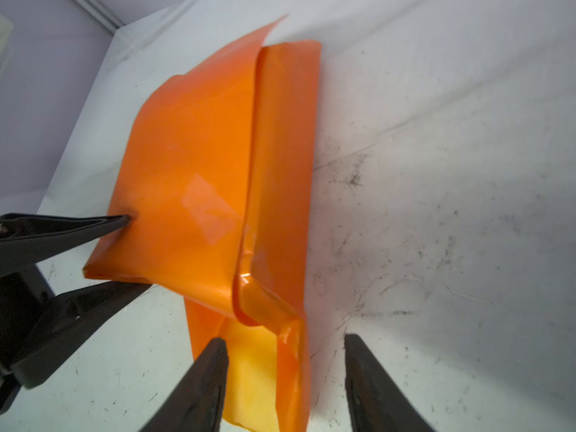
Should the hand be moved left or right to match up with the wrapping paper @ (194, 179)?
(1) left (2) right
(1) left
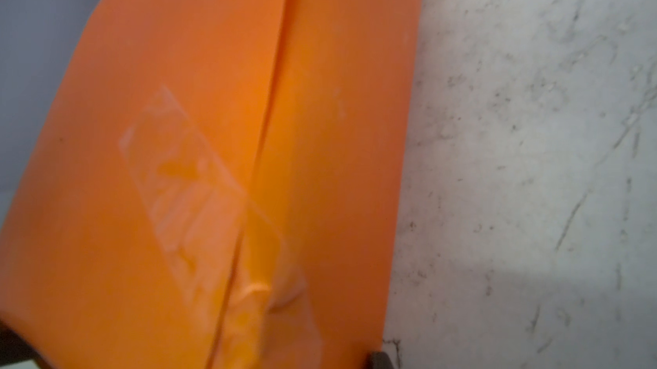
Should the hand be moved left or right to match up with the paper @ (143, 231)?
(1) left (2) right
(1) left
